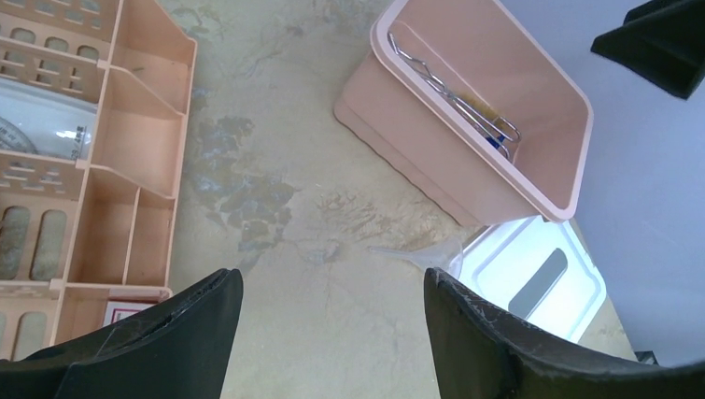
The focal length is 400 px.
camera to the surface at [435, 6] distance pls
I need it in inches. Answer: 20.1
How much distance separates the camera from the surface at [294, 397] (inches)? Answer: 14.7
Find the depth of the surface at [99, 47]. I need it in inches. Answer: 14.8
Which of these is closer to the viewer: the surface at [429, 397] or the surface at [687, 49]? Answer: surface at [687, 49]
